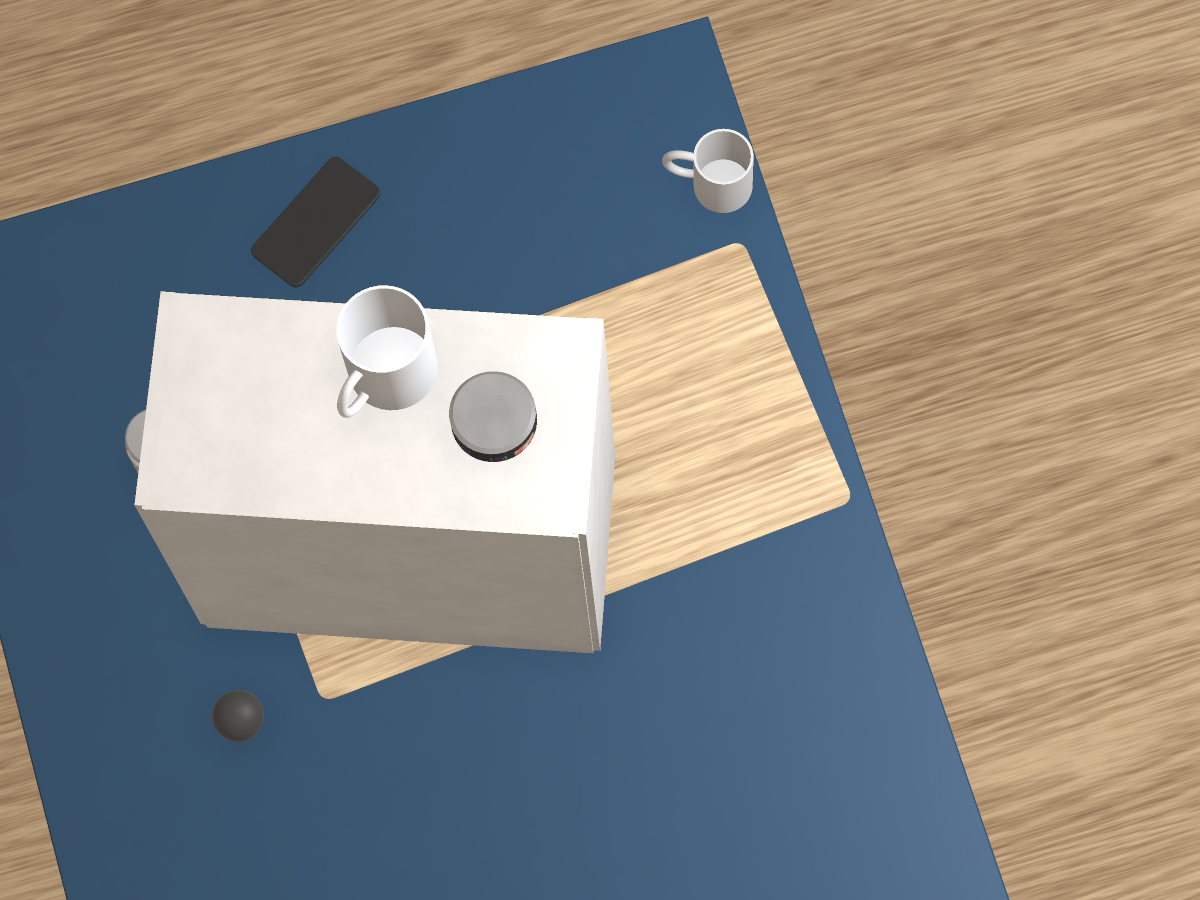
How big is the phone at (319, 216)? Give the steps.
Physical size ≈ 15.3 cm
Edge pixels: (272, 270), (359, 172)
Size in pixels = √((359 − 272)² + (270 − 172)²) = 131 px
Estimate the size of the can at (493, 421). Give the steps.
Physical size ≈ 9.0 cm
Edge pixels: (493, 371), (493, 461)
Size in pixels = 461 − 371 = 90 px
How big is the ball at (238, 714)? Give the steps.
Physical size ≈ 5.5 cm
Edge pixels: (238, 690), (238, 741)
Size in pixels = 741 − 690 = 51 px
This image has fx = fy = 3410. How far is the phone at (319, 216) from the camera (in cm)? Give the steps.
Depth = focal length × physical size / size in pixels = 3410 × 15.3 / 131 = 398.3 cm
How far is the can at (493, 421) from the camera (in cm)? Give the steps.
Depth = focal length × physical size / size in pixels = 3410 × 9.0 / 90 = 341.0 cm
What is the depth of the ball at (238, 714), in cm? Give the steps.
Depth = focal length × physical size / size in pixels = 3410 × 5.5 / 51 = 367.7 cm
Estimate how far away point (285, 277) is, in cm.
390.2
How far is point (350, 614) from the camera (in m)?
3.68
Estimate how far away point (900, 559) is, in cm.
445.2
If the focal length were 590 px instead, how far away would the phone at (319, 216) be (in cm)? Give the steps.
Depth = focal length × physical size / size in pixels = 590 × 15.3 / 131 = 68.9 cm
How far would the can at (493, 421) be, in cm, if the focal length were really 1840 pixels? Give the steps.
Depth = focal length × physical size / size in pixels = 1840 × 9.0 / 90 = 184.0 cm
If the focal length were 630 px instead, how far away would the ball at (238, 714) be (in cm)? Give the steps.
Depth = focal length × physical size / size in pixels = 630 × 5.5 / 51 = 67.9 cm
